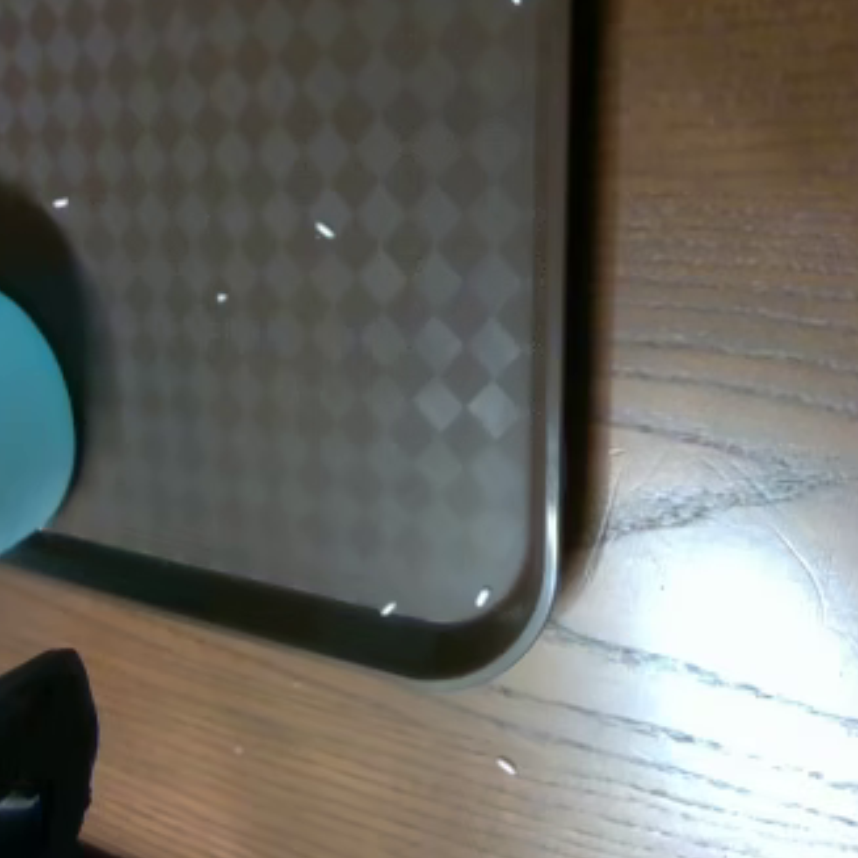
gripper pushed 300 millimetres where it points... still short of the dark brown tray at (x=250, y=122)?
no
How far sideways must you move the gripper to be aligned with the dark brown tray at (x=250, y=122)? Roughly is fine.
3 inches left to line up with the dark brown tray at (x=250, y=122).
